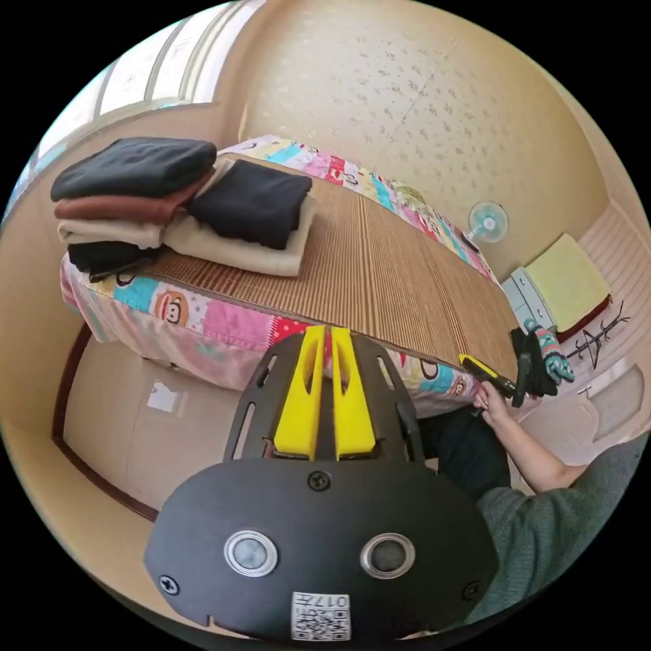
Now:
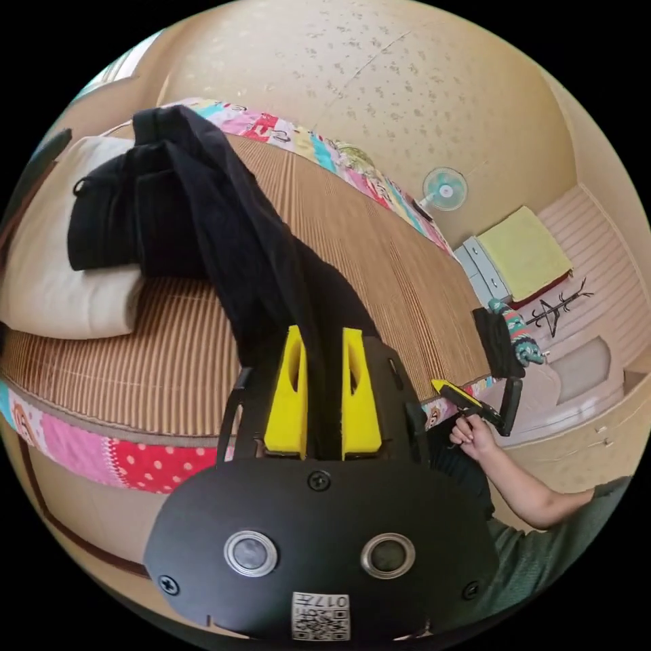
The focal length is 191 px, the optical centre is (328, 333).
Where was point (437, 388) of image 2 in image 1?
[461, 360]
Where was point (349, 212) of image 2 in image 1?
[403, 241]
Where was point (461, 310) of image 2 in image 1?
[498, 328]
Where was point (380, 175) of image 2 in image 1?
[431, 211]
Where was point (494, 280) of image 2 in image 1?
[539, 310]
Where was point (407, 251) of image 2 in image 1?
[448, 273]
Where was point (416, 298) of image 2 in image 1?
[451, 304]
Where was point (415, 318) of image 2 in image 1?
[448, 316]
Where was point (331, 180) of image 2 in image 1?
[390, 217]
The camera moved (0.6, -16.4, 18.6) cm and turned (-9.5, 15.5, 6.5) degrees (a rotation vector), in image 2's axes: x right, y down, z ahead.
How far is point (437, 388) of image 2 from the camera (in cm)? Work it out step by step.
Same point in image 1: (461, 360)
Lens distortion: too large to triangulate
Estimated depth ~ 39.0 cm
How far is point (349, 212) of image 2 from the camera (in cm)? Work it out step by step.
Same point in image 1: (403, 241)
Lens distortion: too large to triangulate
Estimated depth ~ 53.1 cm
